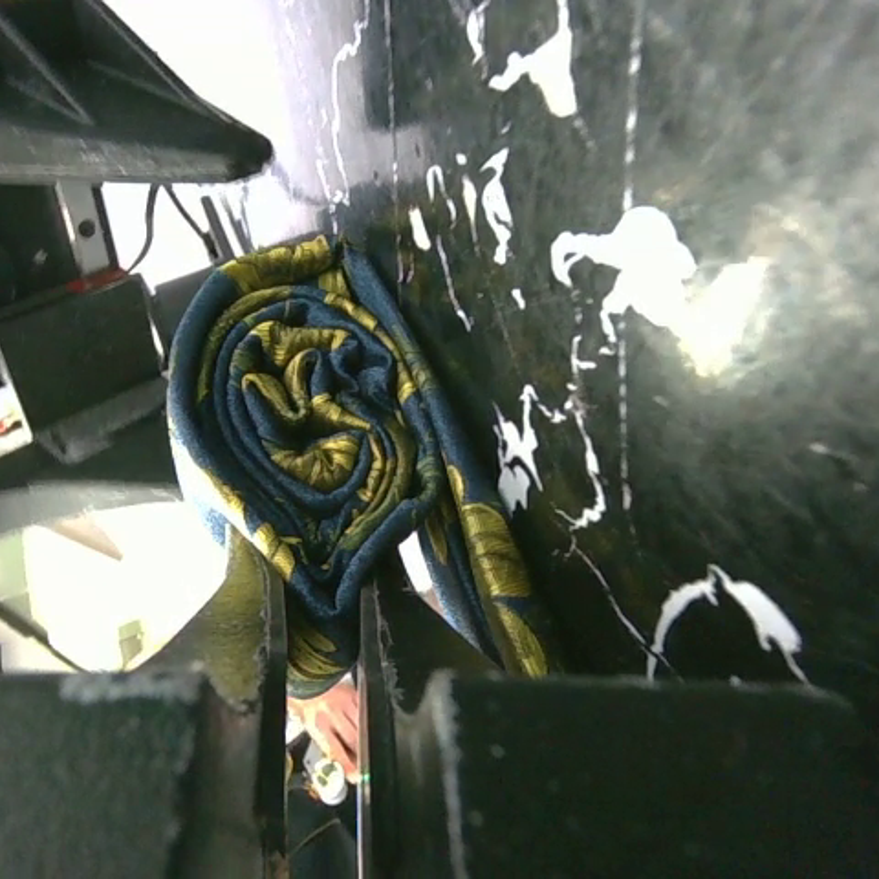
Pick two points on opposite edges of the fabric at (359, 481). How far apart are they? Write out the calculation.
Physical size ≈ 3.8 cm
Opposite edges: (249, 541), (456, 430)
Size in pixels = √((456 − 249)² + (541 − 430)²) = 235 px
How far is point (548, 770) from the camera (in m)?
0.031
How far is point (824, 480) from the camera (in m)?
0.046
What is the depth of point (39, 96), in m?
0.159
